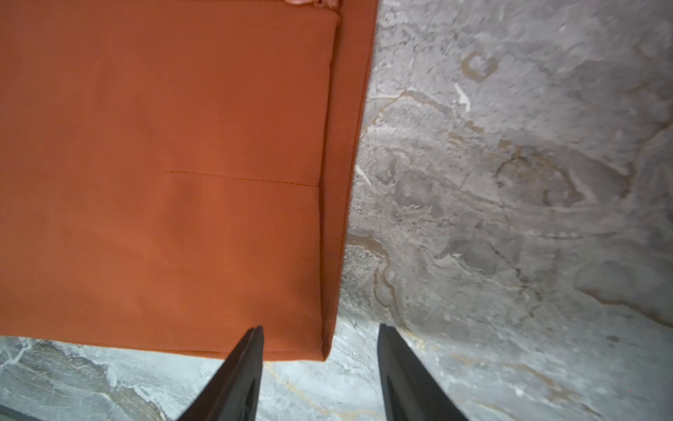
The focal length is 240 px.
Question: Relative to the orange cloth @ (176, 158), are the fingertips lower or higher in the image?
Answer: Lower.

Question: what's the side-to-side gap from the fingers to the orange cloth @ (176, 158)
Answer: 7.9 cm to the left.

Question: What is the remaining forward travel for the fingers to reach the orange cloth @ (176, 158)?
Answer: About 5.7 cm.

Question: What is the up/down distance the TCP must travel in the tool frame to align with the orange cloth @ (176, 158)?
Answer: 5.5 cm up.

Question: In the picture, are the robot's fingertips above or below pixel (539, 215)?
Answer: Below.

